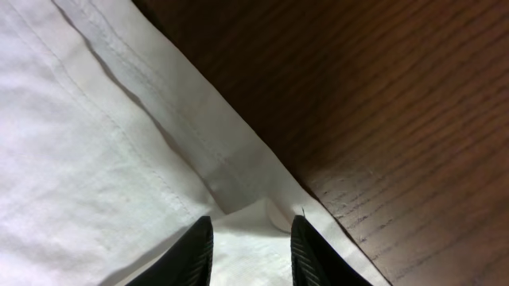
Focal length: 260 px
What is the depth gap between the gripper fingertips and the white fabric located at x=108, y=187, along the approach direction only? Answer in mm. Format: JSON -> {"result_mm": 25}
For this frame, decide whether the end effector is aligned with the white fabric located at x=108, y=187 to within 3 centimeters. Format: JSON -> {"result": false}
